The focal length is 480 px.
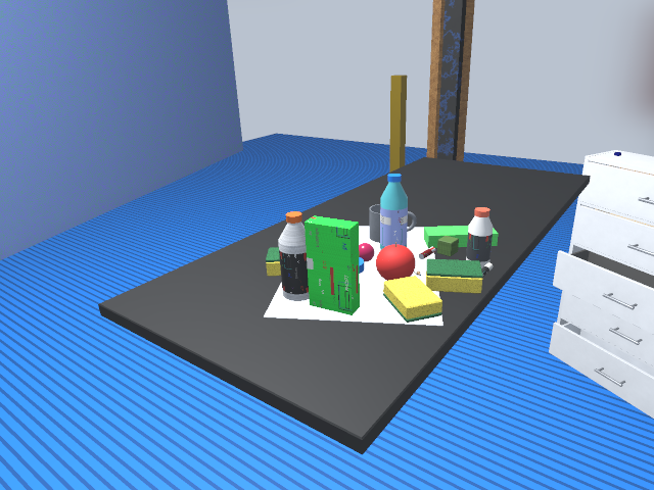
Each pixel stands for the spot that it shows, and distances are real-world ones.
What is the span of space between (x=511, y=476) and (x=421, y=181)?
0.985 metres

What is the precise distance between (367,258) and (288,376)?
1.333 ft

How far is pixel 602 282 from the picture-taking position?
1.685 metres

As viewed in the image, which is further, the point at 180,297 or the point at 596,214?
the point at 596,214

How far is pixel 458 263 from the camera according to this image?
3.189 feet

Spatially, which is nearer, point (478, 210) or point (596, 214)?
point (478, 210)

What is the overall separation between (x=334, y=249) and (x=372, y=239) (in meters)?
0.371

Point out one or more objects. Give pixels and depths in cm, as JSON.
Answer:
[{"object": "bottle", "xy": [393, 213], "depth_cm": 108.7}, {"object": "sponge", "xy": [412, 298], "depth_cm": 86.8}, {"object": "box", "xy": [333, 263], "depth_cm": 85.8}]

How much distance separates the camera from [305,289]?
0.933 m

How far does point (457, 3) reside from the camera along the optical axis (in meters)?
2.248

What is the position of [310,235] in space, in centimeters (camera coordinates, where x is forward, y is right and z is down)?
(86.0, -3.0, -1.7)

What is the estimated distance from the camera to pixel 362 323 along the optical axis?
0.860m

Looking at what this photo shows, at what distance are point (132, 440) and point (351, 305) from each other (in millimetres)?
1234

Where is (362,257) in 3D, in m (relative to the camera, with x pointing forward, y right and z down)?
(1.070, 0.078, 0.028)

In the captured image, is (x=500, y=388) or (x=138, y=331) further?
(x=500, y=388)

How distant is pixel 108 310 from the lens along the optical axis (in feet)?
3.097

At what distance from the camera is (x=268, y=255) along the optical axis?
3.437 ft

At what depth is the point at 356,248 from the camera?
850 millimetres
